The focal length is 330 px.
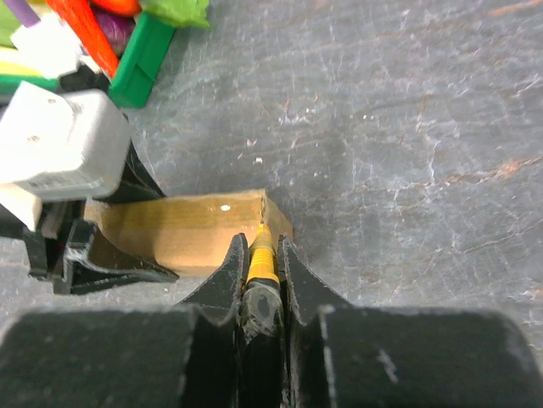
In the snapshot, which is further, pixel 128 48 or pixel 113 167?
pixel 128 48

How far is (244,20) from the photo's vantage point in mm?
420

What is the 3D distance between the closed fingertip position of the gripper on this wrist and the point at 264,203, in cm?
8.8

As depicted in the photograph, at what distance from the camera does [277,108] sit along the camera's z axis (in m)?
0.369

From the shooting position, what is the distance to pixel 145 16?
381mm

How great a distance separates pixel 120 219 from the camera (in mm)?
266

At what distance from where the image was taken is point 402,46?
347mm

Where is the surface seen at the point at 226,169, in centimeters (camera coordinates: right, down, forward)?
(-4.8, -3.8, 36.5)

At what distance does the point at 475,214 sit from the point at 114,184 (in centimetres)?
28.0

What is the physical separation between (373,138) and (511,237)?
14.4 cm

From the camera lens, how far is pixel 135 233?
259 millimetres

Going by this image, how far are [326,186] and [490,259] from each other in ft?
0.498

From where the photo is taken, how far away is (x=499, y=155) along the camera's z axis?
290mm

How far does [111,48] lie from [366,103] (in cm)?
29.5

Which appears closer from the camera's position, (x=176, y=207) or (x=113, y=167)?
(x=113, y=167)

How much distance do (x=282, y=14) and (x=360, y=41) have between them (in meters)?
0.108

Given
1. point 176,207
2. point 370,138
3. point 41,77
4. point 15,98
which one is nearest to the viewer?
point 15,98

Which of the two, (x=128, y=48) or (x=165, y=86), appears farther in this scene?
(x=165, y=86)

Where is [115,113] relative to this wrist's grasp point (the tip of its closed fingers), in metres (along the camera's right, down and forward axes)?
(-0.068, -0.059, 0.000)

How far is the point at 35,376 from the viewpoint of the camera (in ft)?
0.099

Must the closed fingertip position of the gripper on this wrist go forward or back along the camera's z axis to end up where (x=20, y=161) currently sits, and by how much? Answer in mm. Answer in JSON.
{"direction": "back", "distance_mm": 22}

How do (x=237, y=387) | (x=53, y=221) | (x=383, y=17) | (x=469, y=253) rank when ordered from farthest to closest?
(x=383, y=17) > (x=469, y=253) > (x=53, y=221) > (x=237, y=387)

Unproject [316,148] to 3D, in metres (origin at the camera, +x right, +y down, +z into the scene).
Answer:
(0.048, -0.058, 0.341)

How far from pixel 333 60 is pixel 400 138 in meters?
0.120

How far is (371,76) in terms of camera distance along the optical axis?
0.347m

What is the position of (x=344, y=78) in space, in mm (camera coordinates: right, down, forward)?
(80, -135, 356)

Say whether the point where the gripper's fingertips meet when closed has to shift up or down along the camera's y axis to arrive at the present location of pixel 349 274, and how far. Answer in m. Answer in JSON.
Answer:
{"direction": "down", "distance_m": 0.045}
